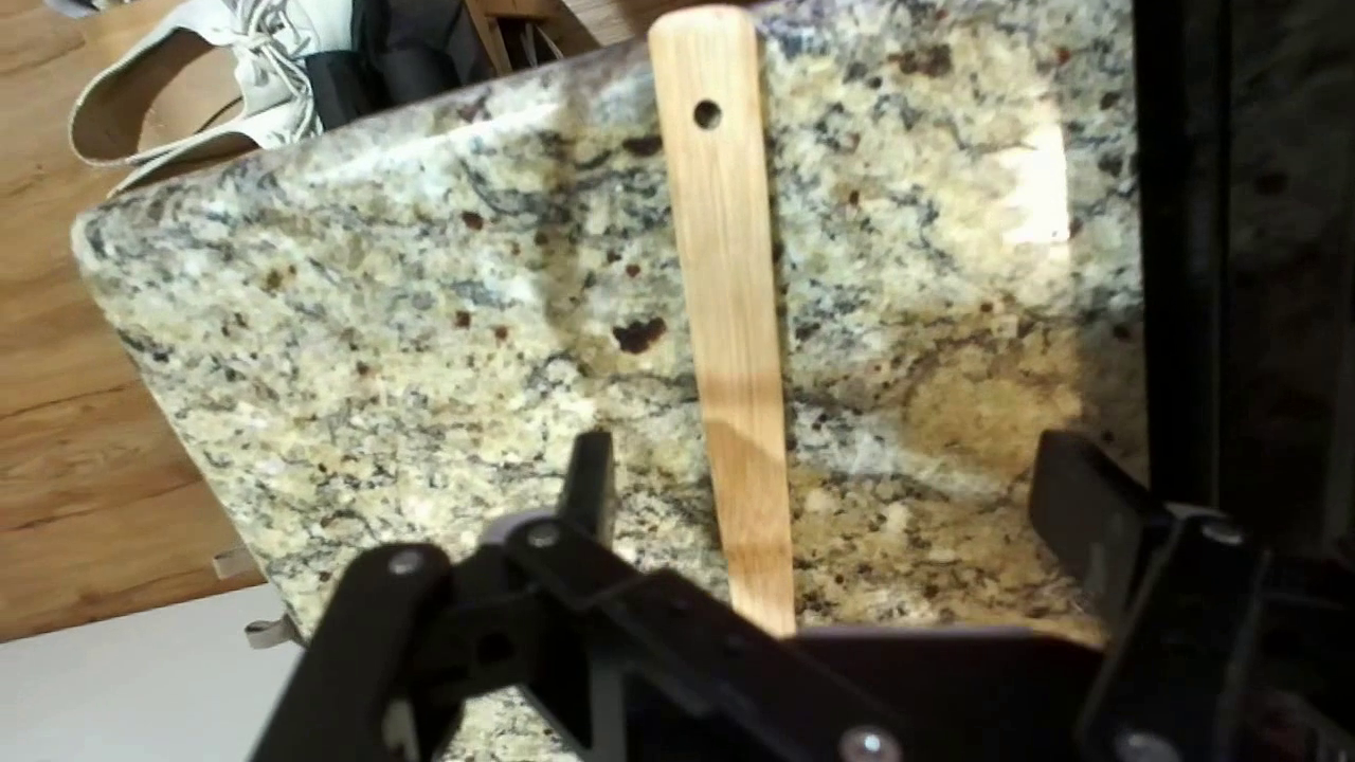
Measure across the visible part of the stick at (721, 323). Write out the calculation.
True span ≈ 2.3 cm
Opposite edges: (690, 328), (778, 316)
Span in the image = √((778 - 690)² + (328 - 316)²) = 89 px
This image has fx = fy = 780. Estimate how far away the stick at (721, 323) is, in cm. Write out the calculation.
Distance from the camera = focal length × true span / span in the image = 780 × 2.3 / 89 = 20.2 cm
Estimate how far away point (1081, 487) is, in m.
0.14
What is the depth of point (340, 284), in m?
0.21
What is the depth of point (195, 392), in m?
0.23
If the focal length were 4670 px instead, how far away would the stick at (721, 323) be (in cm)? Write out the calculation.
Distance from the camera = focal length × true span / span in the image = 4670 × 2.3 / 89 = 120.7 cm
